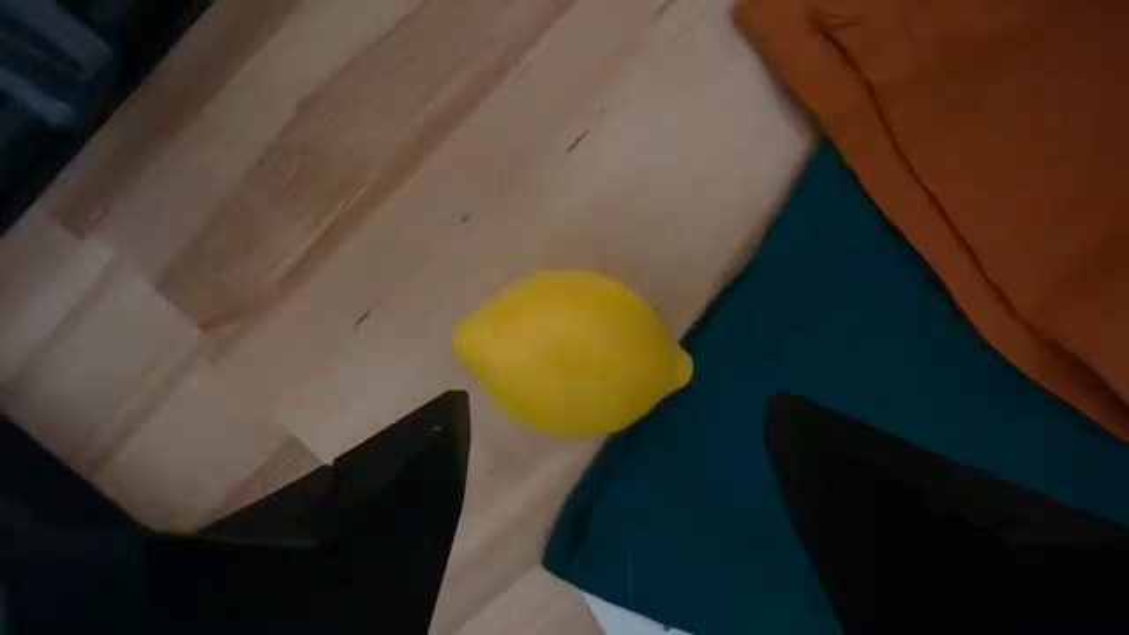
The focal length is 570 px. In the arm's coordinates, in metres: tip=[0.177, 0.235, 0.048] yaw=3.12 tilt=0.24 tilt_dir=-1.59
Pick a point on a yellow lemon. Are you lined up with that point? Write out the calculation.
Yellow lemon: at (574, 353)
Going straight down, the gripper lands at: (608, 383)
Offset right in the picture ~ -0.009 m
Offset up in the picture ~ 0.008 m
Picture right, in the arm's axes = (cos(yaw), sin(yaw)) = (cos(3.12), sin(3.12)) = (-1.000, 0.022)
Picture up, in the arm's axes = (-sin(yaw), cos(yaw)) = (-0.022, -1.000)
Move = offset right * picture right + offset up * picture up = -0.009 * (-1.000, 0.022) + 0.008 * (-0.022, -1.000) = (0.009, -0.008) m
Goal = tip + move = (0.177, 0.235) + (0.009, -0.008) = (0.186, 0.227) m
Distance to move = sqrt(0.009**2 + (-0.008)**2) = 0.012 m
Lined up (within 0.02 m)? 0.012 < 0.02, so yes
